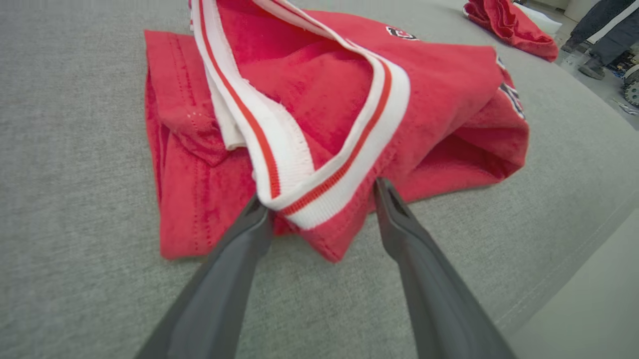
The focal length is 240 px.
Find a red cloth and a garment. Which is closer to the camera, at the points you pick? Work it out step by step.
Red cloth: at (495, 14), depth ≈ 39.4 cm
Garment: at (298, 111), depth ≈ 11.5 cm
Depths: 11.5 < 39.4
Answer: garment
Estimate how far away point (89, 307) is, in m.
0.084
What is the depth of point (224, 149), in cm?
11.9
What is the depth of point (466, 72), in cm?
11.7
